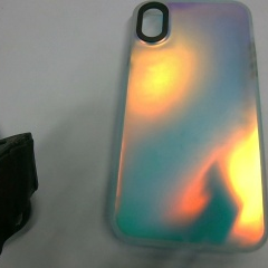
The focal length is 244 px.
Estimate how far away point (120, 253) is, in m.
0.119
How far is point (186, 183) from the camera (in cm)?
12.7
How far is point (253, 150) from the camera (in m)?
0.130
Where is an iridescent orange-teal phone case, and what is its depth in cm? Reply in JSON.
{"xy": [189, 122], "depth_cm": 13.8}
